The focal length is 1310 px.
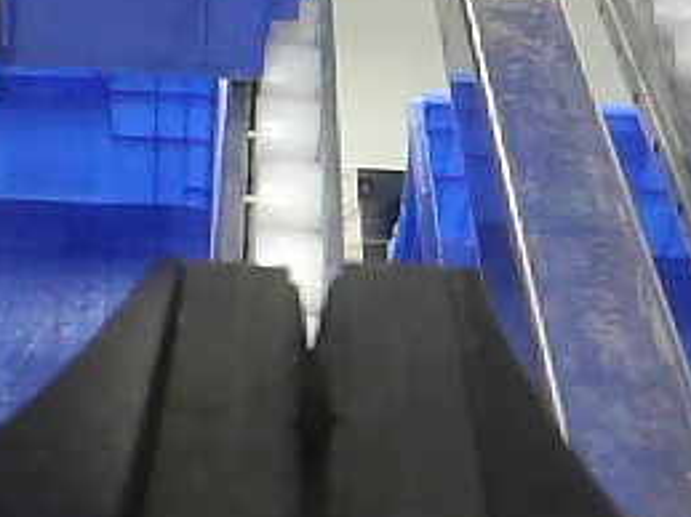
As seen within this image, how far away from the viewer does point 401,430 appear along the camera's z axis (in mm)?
95

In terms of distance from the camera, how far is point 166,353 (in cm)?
10.3

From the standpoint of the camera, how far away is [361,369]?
3.97 inches

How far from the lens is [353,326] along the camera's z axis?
0.106 metres

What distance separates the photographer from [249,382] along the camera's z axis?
10.1cm

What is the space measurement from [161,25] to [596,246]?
0.534 ft

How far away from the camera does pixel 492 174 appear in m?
0.410

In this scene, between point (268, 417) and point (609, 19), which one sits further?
point (609, 19)

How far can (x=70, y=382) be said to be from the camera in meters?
0.098

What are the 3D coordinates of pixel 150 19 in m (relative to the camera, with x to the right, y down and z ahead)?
(-0.066, -0.080, 0.436)

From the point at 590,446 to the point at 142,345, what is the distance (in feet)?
0.780

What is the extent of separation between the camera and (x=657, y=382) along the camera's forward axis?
1.144 ft

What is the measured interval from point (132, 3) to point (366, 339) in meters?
0.347

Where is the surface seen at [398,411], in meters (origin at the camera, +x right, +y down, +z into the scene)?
(0.004, 0.011, 0.097)

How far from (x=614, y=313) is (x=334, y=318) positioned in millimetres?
267

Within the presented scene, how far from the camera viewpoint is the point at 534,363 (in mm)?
345

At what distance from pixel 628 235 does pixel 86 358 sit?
305 millimetres

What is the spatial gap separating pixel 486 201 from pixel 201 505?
326mm

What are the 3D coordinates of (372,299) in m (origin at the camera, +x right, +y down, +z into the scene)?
(0.002, 0.003, 0.109)
